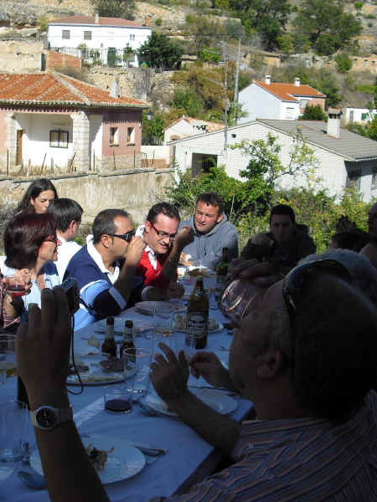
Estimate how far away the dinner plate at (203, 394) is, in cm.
239.8
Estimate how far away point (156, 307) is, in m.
3.908
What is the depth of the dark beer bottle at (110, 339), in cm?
287.9
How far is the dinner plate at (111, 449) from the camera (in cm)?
187.6
